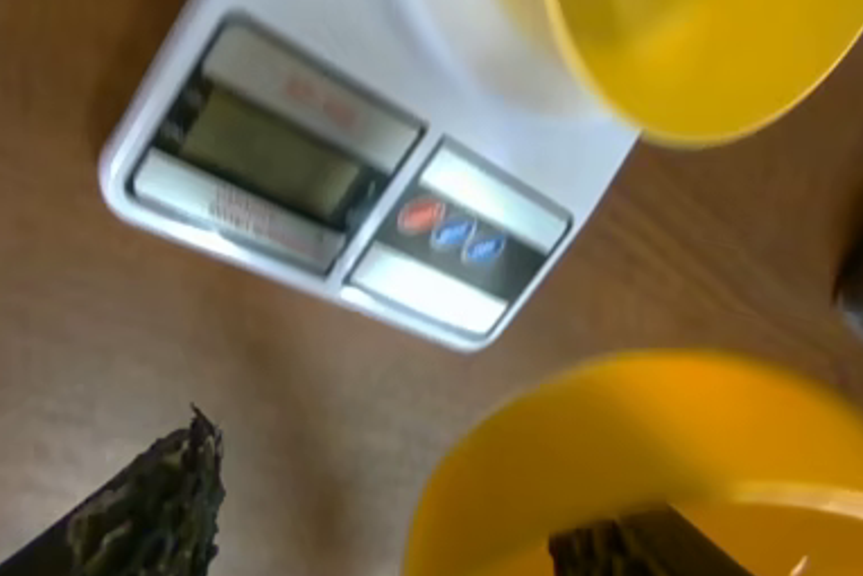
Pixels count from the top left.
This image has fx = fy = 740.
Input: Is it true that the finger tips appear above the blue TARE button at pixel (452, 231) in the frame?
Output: No.
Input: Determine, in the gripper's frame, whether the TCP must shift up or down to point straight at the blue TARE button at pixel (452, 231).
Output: Move the gripper down.
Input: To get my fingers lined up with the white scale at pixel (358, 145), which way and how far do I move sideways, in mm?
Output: It comes to 10 mm to the left.
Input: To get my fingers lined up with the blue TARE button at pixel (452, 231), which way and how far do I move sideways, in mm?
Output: It comes to 19 mm to the right.
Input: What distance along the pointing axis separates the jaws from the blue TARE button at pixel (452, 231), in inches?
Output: 5.5 in forward.
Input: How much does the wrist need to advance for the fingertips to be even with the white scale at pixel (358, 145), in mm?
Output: 126 mm or so.
